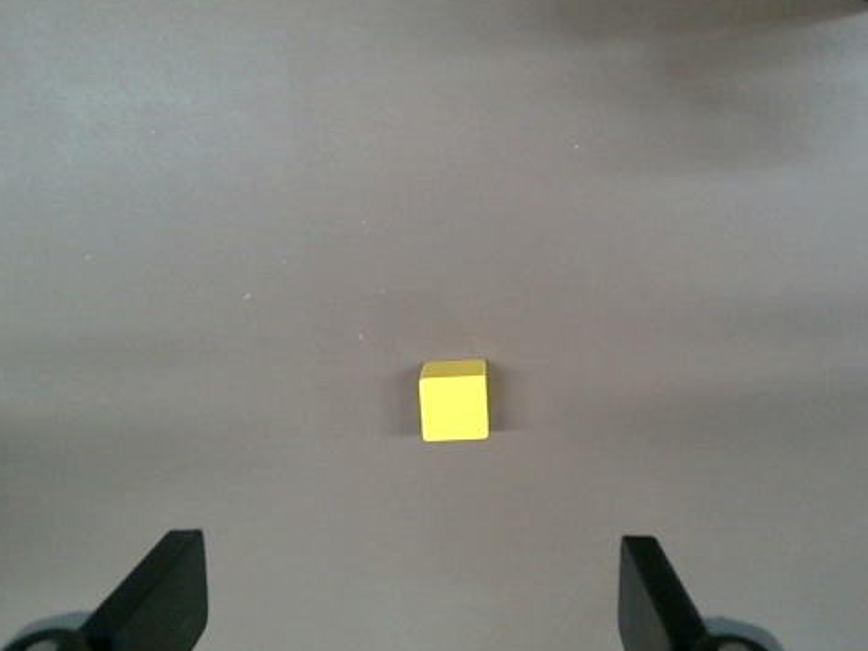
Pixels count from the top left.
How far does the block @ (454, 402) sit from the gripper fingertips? Around 0.351 meters, I'd say.
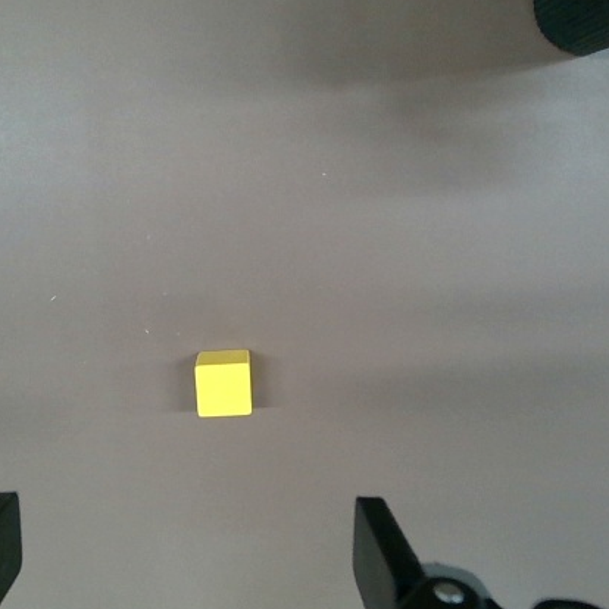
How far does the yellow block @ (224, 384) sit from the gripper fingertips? Around 0.340 meters, I'd say.
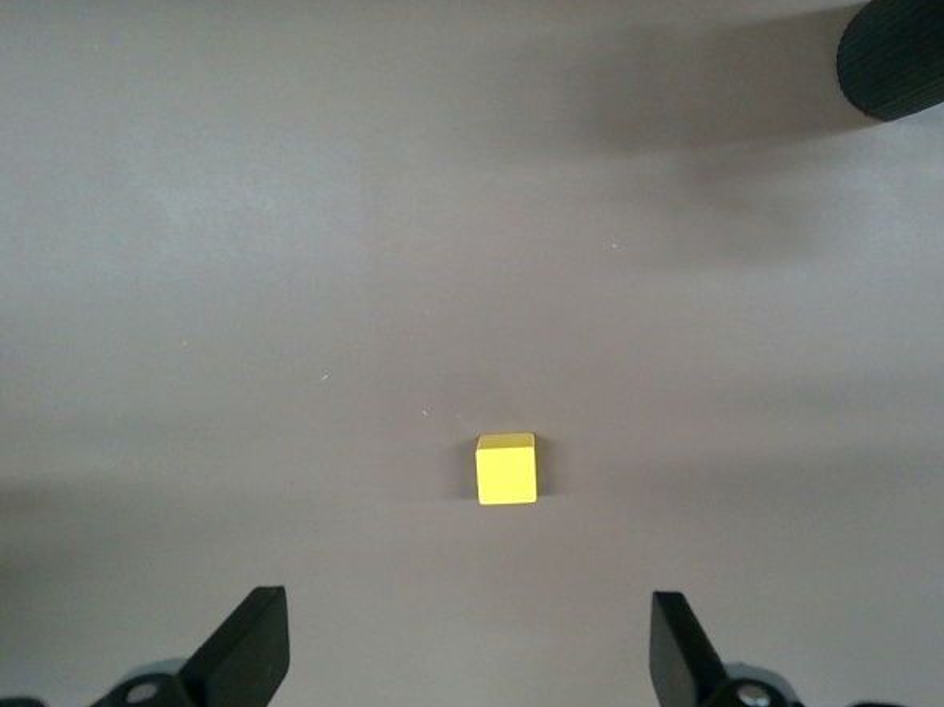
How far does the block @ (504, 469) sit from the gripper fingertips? Around 0.349 meters, I'd say.
